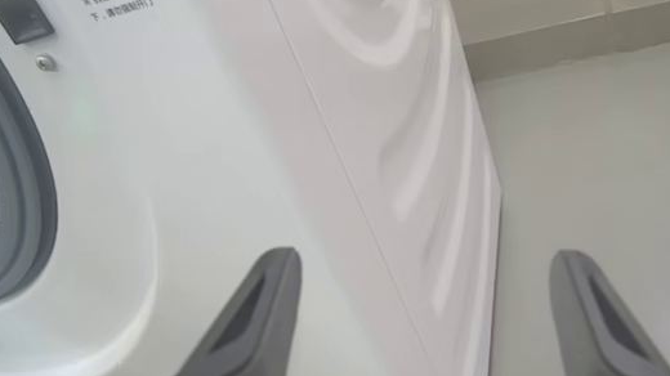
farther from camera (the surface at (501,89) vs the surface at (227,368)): The surface at (501,89).
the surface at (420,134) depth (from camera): 513 millimetres.
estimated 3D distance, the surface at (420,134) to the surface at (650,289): 321 millimetres.
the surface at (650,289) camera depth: 629 millimetres.
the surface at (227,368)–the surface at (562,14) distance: 1104 millimetres.
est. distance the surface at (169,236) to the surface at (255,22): 123 millimetres.
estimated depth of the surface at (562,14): 1058 millimetres.
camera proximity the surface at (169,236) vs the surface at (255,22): The surface at (255,22).
